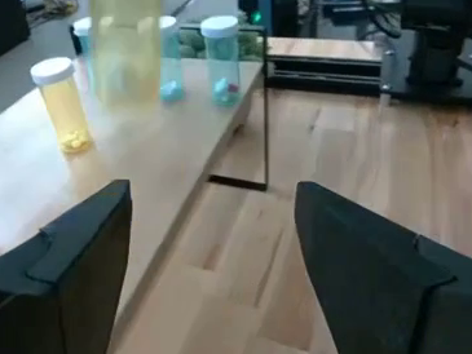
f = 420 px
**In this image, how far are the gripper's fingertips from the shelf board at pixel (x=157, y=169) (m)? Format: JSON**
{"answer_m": 0.156}

